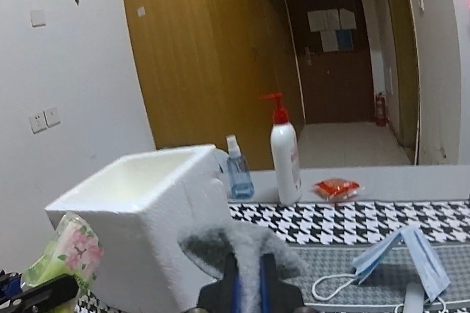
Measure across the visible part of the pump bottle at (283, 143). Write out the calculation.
Real size ≈ 20.3 cm
Edge pixels: (276, 93), (292, 204)
Apparent size = sqrt((292 - 276)^2 + (204 - 93)^2) = 112 px
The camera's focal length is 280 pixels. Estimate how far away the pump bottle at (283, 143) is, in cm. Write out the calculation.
Distance from the camera = focal length * real size / apparent size = 280 * 20.3 / 112 = 50.8 cm
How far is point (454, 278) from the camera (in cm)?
26.7
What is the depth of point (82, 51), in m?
1.179
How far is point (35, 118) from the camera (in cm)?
97.5
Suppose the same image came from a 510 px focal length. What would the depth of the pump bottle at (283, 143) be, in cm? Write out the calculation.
Distance from the camera = focal length * real size / apparent size = 510 * 20.3 / 112 = 92.4 cm
